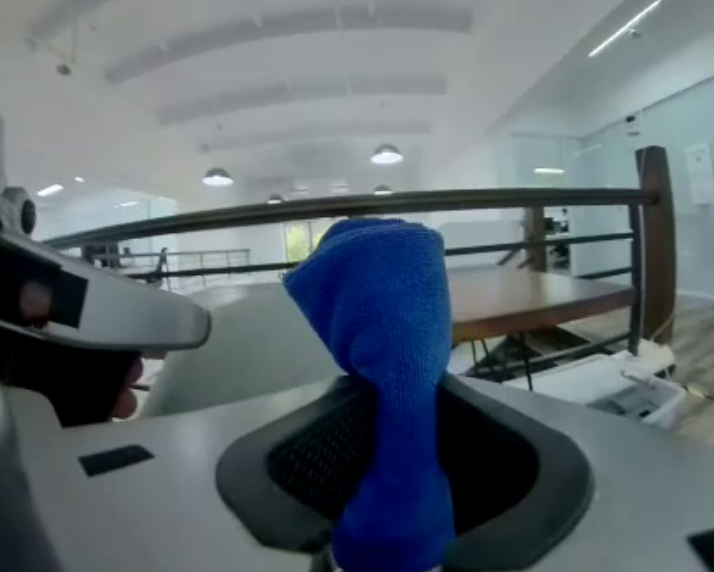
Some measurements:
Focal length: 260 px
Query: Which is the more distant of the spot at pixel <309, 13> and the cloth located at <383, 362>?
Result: the spot at pixel <309, 13>
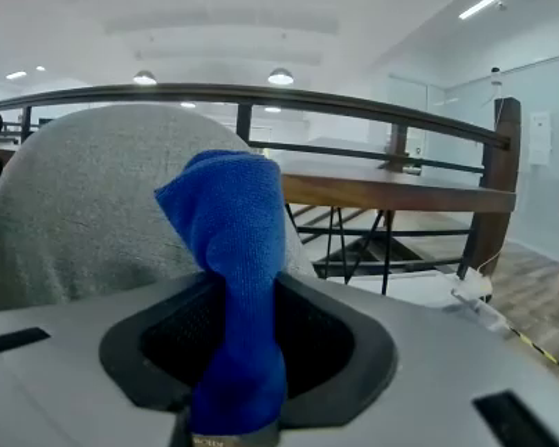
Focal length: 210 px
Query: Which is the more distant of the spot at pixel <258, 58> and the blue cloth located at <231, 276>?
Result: the spot at pixel <258, 58>
